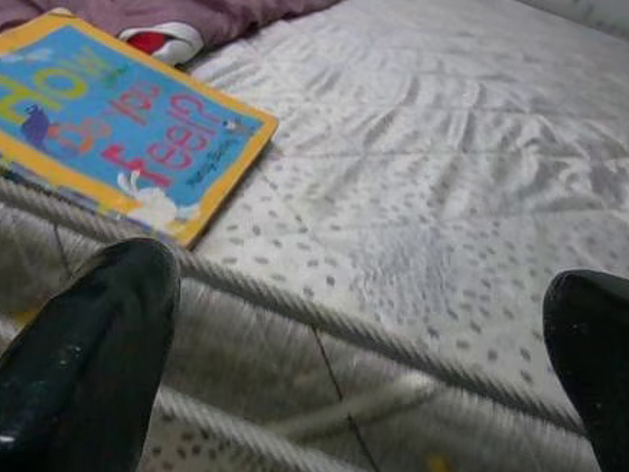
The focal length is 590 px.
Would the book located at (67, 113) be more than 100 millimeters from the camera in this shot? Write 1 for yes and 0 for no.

1

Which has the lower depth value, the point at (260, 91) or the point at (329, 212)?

point at (329, 212)

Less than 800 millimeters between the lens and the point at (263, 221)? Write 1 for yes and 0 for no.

1

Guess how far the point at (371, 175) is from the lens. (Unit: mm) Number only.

447

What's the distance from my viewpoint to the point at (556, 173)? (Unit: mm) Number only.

545

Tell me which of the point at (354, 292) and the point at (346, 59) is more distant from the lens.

point at (346, 59)

